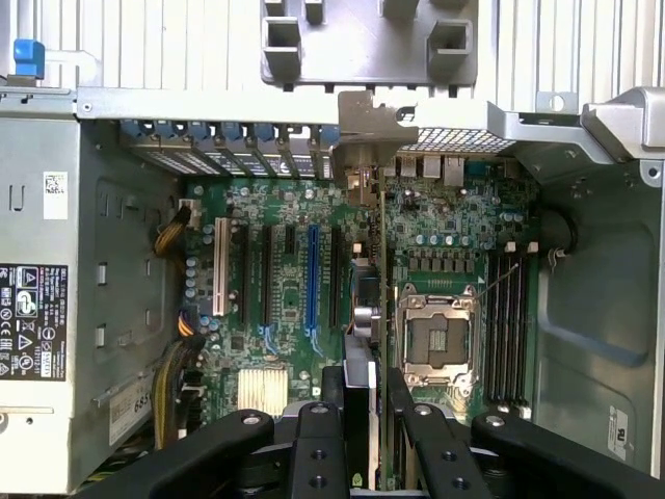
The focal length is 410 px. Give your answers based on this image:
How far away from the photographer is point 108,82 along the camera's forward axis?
38.2 cm

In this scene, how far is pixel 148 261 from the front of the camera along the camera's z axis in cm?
31.4

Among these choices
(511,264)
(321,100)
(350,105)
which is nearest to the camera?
(350,105)

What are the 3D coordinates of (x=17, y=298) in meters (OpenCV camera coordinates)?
(-0.176, 0.025, 0.226)

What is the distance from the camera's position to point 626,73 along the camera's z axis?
15.38 inches

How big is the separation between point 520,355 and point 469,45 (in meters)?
0.277

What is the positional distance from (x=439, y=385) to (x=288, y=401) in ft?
0.452

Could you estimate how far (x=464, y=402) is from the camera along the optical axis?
37.3cm

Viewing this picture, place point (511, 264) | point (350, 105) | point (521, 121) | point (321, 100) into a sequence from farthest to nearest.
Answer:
point (511, 264) > point (521, 121) > point (321, 100) > point (350, 105)

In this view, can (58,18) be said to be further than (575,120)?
Yes

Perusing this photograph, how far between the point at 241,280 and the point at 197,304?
4.5 centimetres

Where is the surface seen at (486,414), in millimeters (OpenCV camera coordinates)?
(43, 45, 114)

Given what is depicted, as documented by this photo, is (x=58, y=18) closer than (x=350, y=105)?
No

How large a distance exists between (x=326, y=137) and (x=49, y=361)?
20.6 cm

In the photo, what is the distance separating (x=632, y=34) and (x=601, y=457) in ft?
1.490

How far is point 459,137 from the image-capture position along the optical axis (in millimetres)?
257

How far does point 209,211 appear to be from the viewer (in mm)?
368

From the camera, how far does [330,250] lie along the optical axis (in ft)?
1.196

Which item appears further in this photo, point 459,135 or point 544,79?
point 544,79

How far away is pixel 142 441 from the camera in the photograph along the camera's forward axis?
1.020ft

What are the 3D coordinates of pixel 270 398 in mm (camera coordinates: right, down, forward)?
(-56, 131, 370)

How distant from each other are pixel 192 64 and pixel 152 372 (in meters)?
0.281

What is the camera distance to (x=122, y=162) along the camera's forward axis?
26.8 cm
